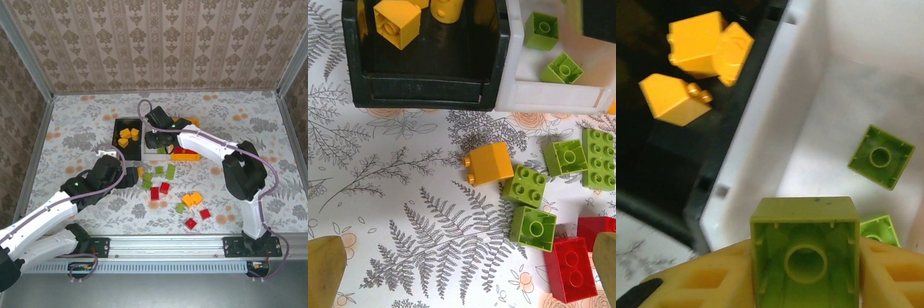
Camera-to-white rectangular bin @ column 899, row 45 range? Around 14.6 centimeters
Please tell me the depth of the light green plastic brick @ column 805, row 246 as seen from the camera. Around 7.4 centimeters
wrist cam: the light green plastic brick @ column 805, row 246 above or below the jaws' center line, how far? Up 1.6 centimeters
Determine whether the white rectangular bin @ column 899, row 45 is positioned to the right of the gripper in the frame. Yes
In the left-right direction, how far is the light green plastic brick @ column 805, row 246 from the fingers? Left 0.1 centimeters
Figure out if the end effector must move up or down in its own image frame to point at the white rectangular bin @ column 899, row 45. Up
